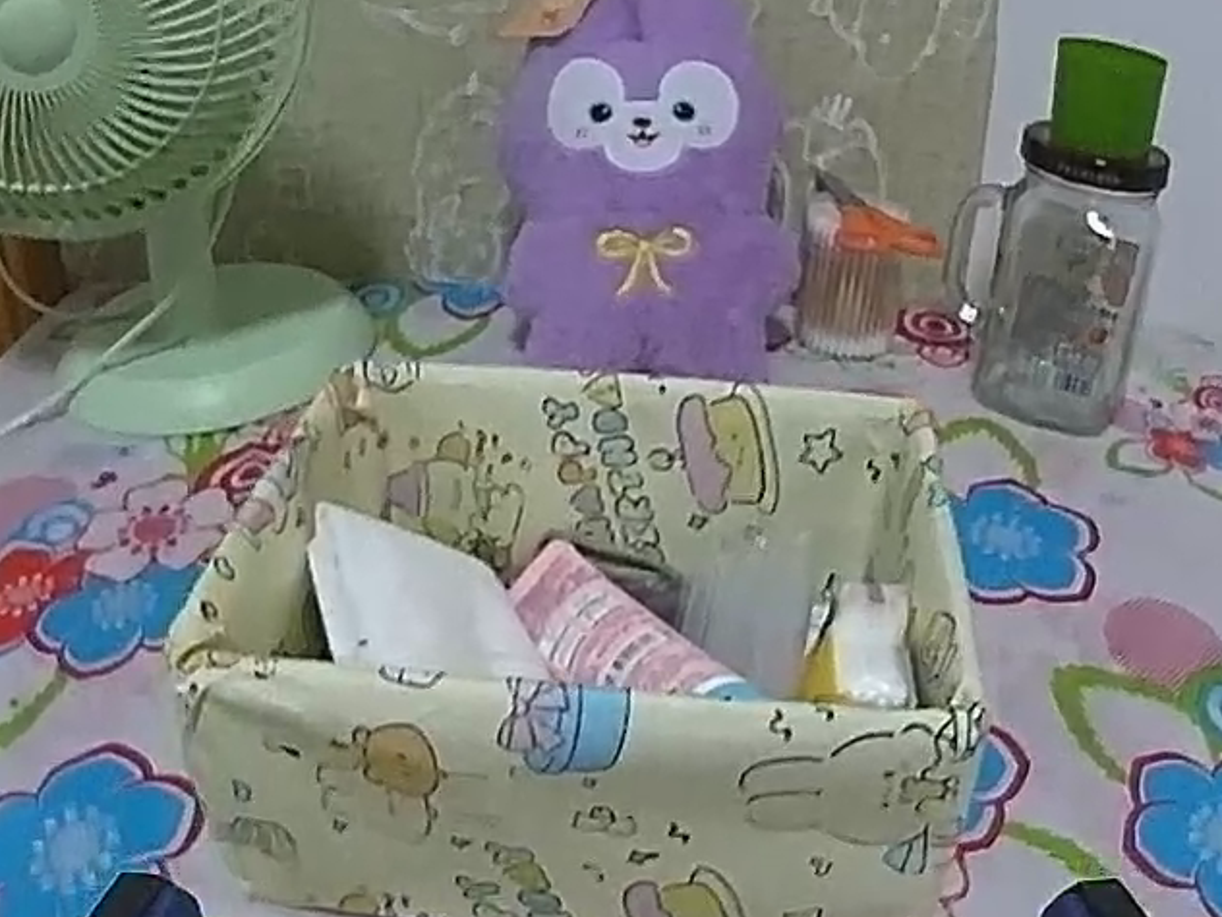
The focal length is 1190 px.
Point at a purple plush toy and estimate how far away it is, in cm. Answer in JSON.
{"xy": [639, 207], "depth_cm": 53.8}
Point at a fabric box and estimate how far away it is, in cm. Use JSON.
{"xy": [581, 817], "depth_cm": 28.4}
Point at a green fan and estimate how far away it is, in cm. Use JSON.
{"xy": [87, 62], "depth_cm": 40.4}
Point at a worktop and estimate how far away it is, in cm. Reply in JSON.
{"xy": [1209, 604], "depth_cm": 45.6}
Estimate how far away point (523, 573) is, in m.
0.411
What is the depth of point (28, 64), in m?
0.395
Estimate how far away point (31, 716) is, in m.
0.394
